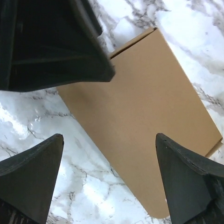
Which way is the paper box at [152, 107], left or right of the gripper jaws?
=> right
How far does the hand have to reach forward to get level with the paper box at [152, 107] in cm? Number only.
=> 8
